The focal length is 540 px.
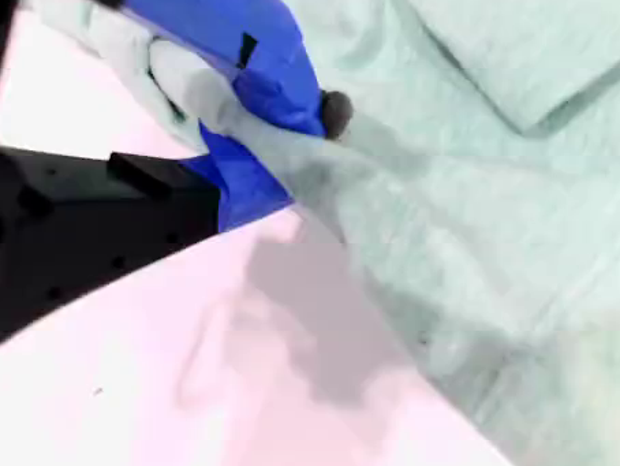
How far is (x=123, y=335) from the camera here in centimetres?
18.6

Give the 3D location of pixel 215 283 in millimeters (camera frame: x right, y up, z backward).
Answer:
(-28, -15, -164)

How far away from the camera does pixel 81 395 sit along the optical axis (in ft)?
0.65

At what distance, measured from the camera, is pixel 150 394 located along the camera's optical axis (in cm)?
17.5

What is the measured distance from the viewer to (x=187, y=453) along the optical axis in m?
0.16

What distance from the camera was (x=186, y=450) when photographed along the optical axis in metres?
0.16

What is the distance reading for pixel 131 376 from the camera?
181 mm

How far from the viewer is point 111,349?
190 mm

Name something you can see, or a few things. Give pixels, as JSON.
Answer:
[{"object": "tshirt", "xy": [557, 118]}]

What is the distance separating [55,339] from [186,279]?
76 mm

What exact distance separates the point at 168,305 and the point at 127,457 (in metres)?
0.05

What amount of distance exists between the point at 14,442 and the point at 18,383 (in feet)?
0.07

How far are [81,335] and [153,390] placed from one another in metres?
0.04

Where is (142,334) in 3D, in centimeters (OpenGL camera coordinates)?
(-5.4, -3.3, -18.1)

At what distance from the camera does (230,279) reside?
0.16 metres
